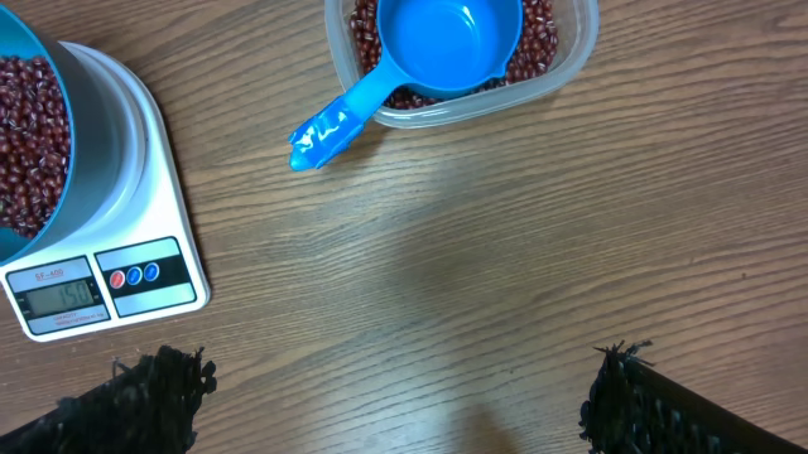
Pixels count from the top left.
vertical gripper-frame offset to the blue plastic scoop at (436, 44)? 68 millimetres up
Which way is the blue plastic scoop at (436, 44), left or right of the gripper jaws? right
